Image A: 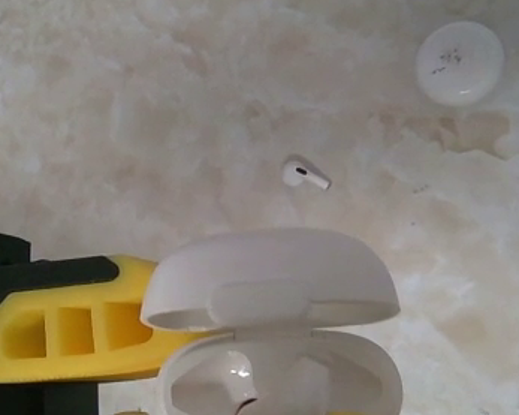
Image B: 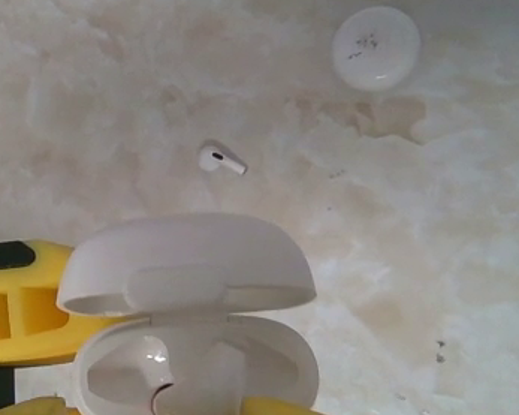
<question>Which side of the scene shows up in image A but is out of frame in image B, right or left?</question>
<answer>left</answer>
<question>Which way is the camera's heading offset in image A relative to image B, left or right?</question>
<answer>left</answer>
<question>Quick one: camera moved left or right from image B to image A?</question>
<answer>left</answer>
